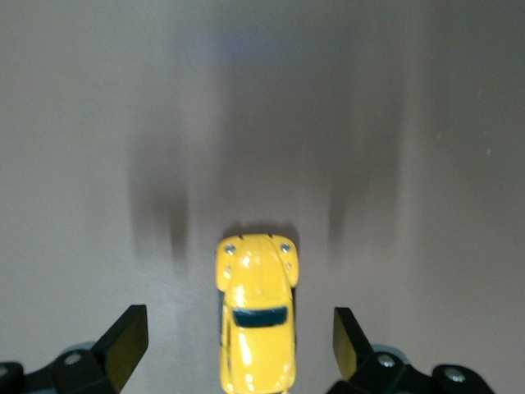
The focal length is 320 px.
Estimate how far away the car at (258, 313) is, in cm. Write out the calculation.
Actual span ≈ 4.2 cm
Edge pixels: (219, 313), (294, 313)
Span in the image = 294 - 219 = 75 px
Distance from the camera = focal length · actual span / span in the image = 320 · 4.2 / 75 = 17.9 cm
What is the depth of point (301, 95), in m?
0.184
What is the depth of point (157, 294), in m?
0.195
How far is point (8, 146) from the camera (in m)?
0.173
